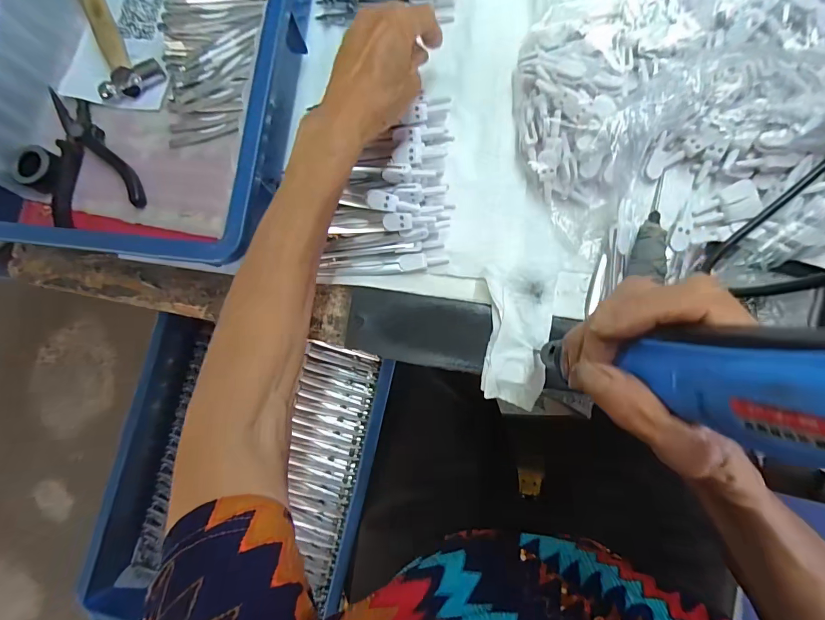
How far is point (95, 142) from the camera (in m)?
0.36
